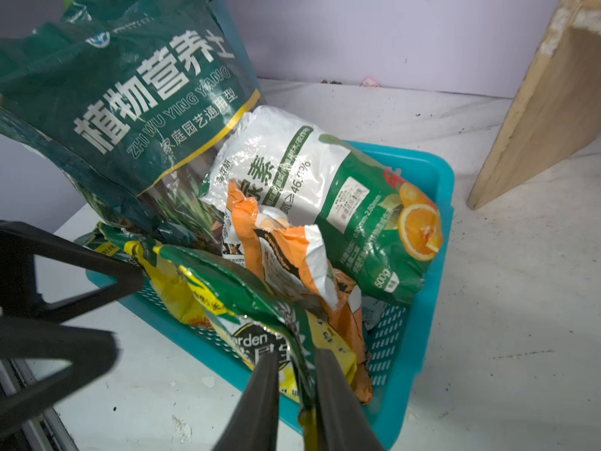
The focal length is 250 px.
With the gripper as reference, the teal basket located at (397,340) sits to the right.
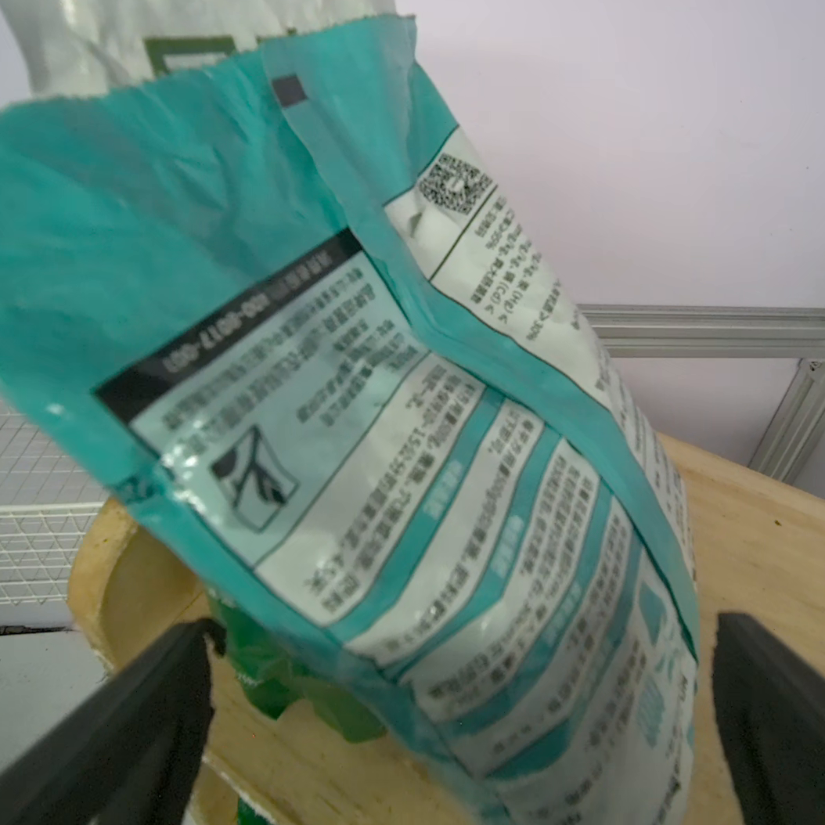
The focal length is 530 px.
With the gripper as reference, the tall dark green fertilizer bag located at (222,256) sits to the left.
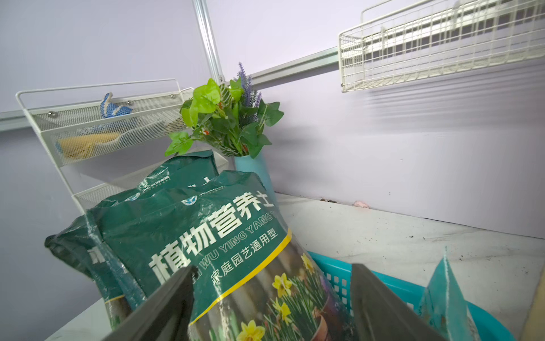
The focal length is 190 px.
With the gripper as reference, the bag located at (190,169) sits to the left.
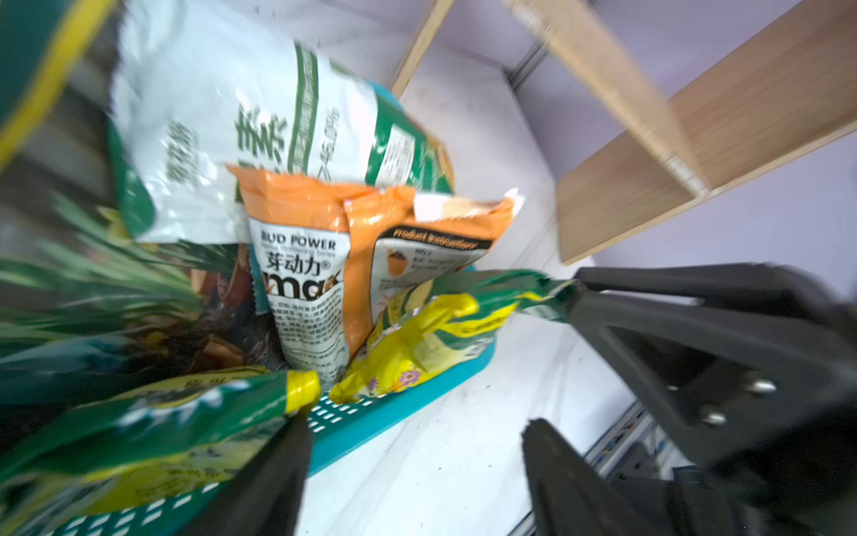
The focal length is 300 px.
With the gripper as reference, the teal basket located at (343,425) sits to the left.
